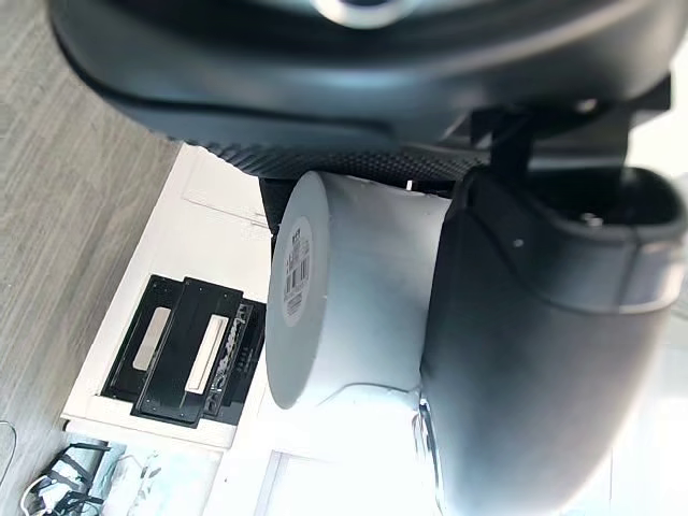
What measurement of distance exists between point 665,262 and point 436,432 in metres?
0.05

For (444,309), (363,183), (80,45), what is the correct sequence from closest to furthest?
(80,45), (444,309), (363,183)

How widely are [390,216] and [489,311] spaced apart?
34 mm

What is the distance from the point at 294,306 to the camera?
8.3 cm

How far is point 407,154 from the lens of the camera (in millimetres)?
74

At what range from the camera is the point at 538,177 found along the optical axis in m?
0.05

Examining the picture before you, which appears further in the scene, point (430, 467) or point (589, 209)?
point (430, 467)

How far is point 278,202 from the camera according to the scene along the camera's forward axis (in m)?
0.11

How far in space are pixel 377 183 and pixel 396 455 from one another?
67 millimetres

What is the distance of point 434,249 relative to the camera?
0.07 metres

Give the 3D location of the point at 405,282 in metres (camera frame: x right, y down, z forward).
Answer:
(0.010, 0.002, 0.072)

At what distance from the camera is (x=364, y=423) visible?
0.07 metres

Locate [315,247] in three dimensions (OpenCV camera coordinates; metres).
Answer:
(-0.010, -0.006, 0.075)

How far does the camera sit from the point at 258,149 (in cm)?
7.1

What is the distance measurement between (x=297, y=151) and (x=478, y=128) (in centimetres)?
4.1

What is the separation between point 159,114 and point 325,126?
2.6 cm

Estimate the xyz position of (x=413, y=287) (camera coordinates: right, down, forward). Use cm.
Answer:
(1.2, 0.3, 7.2)

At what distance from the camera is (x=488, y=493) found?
61 mm

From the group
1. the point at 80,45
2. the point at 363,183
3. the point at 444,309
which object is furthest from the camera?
the point at 363,183

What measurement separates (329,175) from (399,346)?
0.04 m

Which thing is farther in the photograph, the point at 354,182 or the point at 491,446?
the point at 354,182

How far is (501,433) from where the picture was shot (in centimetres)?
5.5

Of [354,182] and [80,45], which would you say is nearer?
[80,45]
